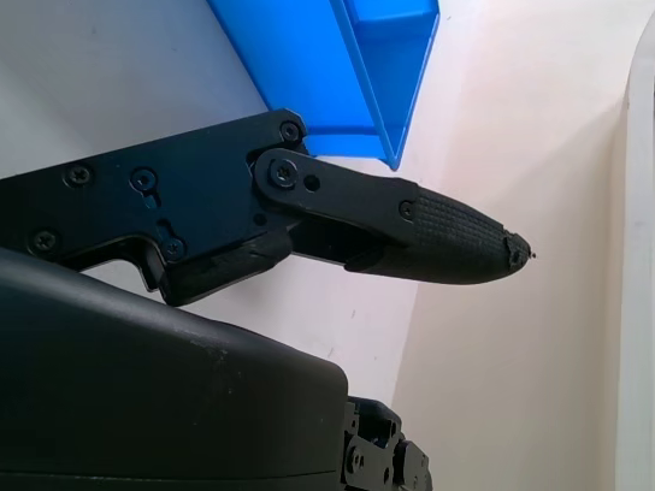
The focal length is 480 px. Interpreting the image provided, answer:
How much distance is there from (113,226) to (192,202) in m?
0.013

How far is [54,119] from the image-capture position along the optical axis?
16.7 cm

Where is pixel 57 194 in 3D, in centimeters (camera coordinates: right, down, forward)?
(-4.0, -0.8, 6.9)

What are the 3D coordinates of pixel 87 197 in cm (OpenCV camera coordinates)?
(-3.7, -0.7, 7.1)

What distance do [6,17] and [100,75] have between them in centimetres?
3.6

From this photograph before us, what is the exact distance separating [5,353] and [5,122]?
0.137 meters

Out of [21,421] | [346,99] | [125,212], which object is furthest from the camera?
[346,99]

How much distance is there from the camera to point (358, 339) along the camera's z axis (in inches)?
16.73

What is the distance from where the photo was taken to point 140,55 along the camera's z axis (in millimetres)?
198

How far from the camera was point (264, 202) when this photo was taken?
83mm

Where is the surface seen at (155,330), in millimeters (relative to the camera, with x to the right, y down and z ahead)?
(-22, 11, 60)

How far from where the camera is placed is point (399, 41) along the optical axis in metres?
0.354

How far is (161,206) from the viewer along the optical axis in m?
0.075

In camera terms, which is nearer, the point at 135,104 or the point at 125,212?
the point at 125,212

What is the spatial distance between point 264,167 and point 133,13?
0.157 metres

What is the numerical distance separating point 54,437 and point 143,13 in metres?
0.197

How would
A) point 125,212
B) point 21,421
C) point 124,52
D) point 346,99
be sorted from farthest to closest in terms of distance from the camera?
point 346,99 > point 124,52 > point 125,212 > point 21,421

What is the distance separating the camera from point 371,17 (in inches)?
14.76

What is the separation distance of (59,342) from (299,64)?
0.231m

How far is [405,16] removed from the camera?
36.6 centimetres

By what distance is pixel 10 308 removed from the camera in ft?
0.161

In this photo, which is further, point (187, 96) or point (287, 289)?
point (287, 289)

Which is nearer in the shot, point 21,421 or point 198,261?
point 21,421
